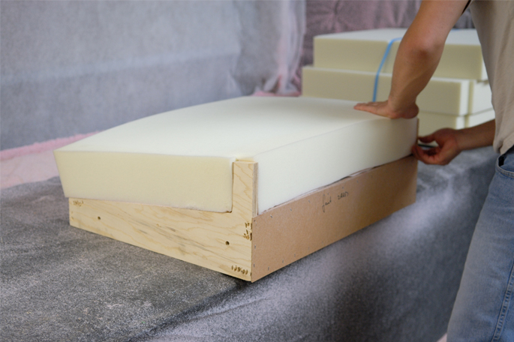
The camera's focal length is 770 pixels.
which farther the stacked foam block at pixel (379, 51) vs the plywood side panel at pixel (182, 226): the stacked foam block
